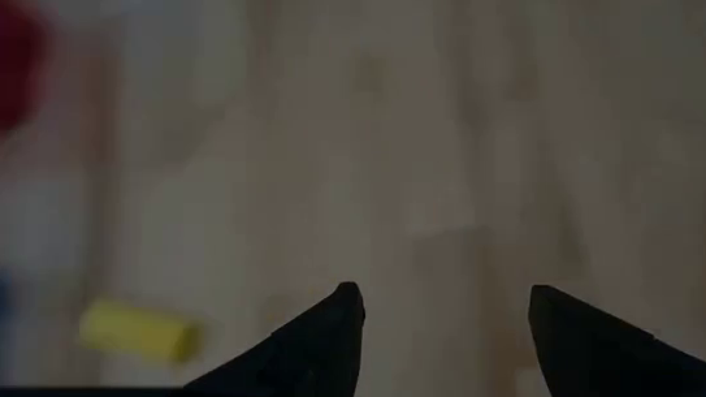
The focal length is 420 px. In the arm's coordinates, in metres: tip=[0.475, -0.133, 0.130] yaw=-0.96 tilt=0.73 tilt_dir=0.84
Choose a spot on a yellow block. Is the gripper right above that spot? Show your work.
Yellow block: pixel (124, 328)
Where the gripper would land: (482, 349)
Error right in the image ≈ -0.217 m
Error up in the image ≈ 0.015 m
Image right, in the arm's axes = (cos(yaw), sin(yaw)) = (cos(-0.96), sin(-0.96)) = (0.574, -0.819)
Image up, in the arm's axes = (-sin(yaw), cos(yaw)) = (0.819, 0.574)
Move = error right × image right + error up × image up = -0.217 × (0.574, -0.819) + 0.015 × (0.819, 0.574) = (-0.112, 0.186) m
Target = tip + move = (0.475, -0.133) + (-0.112, 0.186) = (0.363, 0.053) m
Distance to move = √((-0.112)² + 0.186²) = 0.217 m
Lined up (within 0.02 m)? 0.217 ≥ 0.02, so no
